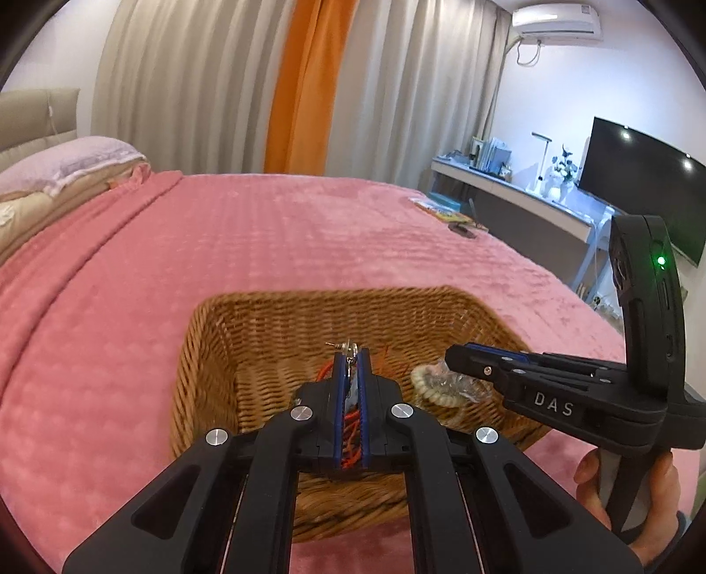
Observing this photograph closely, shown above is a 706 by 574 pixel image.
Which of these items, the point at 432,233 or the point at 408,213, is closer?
the point at 432,233

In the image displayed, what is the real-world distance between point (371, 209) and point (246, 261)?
18.71 inches

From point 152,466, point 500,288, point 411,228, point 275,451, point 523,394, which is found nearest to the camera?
point 275,451

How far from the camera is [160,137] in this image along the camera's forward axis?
3.992ft

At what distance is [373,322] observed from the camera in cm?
26.2

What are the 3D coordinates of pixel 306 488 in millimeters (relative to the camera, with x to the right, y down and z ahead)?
(-30, 127, 141)

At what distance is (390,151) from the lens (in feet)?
5.979

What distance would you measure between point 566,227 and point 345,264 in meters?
1.166

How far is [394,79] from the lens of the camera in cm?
147.7

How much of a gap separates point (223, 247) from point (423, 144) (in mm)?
1901

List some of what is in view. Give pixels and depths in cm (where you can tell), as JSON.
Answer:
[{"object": "pink bedspread", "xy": [265, 239], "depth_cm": 47.5}, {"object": "pearl bracelet", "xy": [426, 387]}, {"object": "small silver earring", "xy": [347, 349]}, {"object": "wicker basket", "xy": [247, 336], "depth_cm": 22.4}]

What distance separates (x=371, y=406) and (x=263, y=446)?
3.7cm

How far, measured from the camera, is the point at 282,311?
0.755 feet

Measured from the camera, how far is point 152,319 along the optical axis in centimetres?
24.8

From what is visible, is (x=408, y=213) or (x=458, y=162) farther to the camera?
(x=458, y=162)

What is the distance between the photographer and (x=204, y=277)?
0.337 metres

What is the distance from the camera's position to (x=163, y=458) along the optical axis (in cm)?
13.3

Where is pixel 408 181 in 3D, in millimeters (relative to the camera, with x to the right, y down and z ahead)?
(440, -869, 1972)
